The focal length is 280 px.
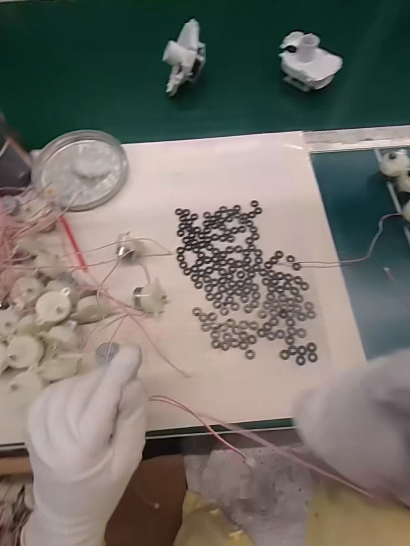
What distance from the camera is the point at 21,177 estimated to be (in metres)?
0.374

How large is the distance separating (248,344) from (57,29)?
0.901 meters

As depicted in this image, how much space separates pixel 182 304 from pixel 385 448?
0.239m

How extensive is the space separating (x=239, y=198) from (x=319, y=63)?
0.841 ft

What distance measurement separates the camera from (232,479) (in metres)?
0.348

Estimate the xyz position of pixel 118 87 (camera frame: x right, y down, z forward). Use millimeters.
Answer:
(-260, -558, 839)

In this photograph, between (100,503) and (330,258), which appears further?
(330,258)

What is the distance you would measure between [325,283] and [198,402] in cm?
19.7

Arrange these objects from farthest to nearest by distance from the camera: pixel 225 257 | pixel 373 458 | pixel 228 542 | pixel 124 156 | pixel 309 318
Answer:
pixel 124 156 > pixel 225 257 > pixel 309 318 > pixel 228 542 > pixel 373 458

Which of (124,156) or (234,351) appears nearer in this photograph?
(234,351)

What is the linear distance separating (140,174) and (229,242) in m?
0.164

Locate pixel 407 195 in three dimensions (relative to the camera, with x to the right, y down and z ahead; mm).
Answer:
(266, -102, 367)

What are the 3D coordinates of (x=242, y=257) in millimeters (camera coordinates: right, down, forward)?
(47, -20, 349)

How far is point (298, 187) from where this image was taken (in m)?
0.380

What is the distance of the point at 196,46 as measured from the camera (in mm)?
412

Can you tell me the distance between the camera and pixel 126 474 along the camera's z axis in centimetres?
21.1

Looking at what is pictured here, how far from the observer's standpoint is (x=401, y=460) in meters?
0.112

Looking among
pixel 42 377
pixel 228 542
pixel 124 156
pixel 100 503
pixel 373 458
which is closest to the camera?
pixel 373 458

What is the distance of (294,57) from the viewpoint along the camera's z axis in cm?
43.1

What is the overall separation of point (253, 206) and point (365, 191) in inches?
6.53

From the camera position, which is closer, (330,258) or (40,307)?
(40,307)

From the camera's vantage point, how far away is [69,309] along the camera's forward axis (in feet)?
0.991

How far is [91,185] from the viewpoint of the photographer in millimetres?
390
